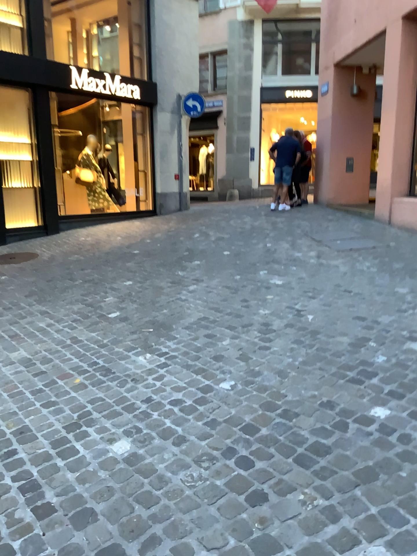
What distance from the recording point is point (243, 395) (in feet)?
8.32

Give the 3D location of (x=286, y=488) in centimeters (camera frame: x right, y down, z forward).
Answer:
(31, 84, 180)

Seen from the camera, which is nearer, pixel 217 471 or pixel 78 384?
pixel 217 471

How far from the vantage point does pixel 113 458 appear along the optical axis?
2.07 metres

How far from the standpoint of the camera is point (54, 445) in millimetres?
2205

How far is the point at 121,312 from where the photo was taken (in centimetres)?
419

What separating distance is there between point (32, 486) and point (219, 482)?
78 cm

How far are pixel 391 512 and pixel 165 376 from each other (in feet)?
5.06

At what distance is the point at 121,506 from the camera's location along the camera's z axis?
5.82 ft

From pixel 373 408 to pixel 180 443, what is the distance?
97 centimetres

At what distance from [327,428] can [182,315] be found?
2.01 metres

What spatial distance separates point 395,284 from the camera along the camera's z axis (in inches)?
167

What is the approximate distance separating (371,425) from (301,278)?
269 centimetres

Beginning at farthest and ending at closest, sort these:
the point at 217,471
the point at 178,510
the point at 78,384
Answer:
the point at 78,384, the point at 217,471, the point at 178,510

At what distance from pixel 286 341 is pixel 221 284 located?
169 centimetres

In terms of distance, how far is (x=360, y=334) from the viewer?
10.5ft

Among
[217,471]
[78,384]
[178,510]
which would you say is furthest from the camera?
[78,384]

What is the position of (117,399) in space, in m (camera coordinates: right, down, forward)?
(-0.51, 0.72, 2.60)

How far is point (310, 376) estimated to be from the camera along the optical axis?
268cm

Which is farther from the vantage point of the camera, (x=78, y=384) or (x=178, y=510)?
(x=78, y=384)

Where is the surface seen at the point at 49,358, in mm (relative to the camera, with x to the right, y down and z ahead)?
(-1120, 614, 3287)

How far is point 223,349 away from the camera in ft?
10.4
